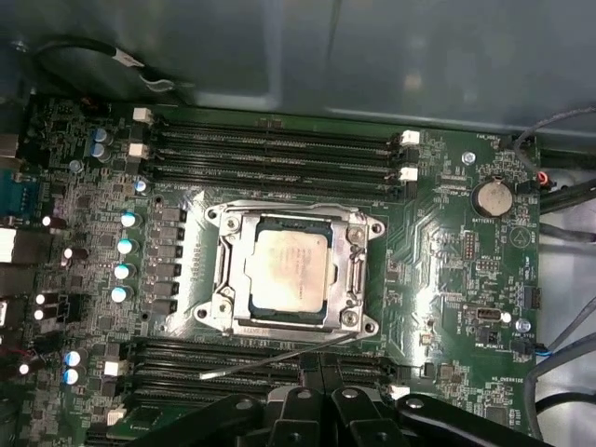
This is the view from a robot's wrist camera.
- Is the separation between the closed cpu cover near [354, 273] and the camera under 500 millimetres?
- Yes
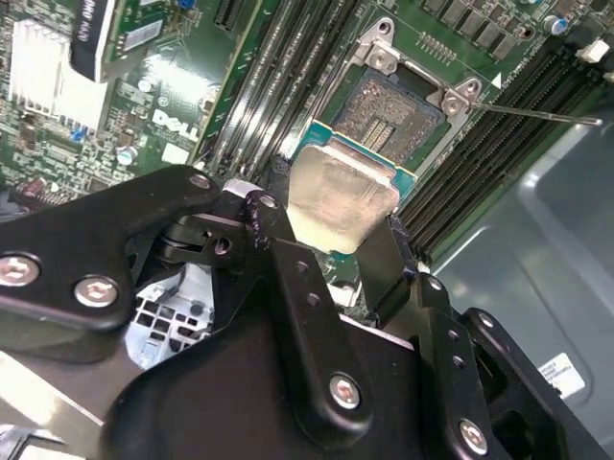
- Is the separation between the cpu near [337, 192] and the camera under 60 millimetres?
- No
